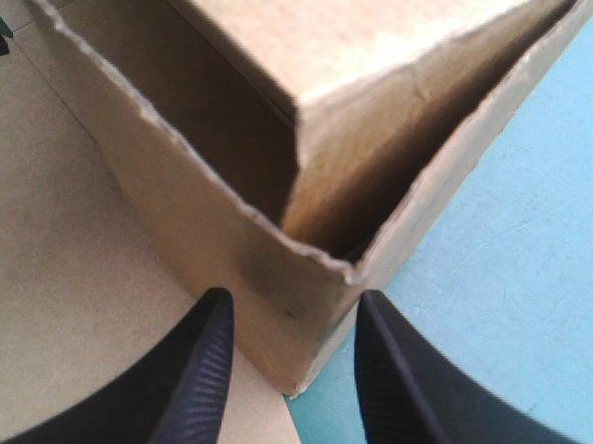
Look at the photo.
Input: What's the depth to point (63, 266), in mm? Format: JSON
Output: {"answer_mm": 262}
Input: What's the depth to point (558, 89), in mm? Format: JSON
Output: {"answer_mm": 311}
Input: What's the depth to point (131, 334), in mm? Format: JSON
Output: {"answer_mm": 251}
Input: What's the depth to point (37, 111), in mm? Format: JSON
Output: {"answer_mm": 295}
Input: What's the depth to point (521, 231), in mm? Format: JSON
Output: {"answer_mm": 276}
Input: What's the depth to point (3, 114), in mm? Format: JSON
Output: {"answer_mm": 294}
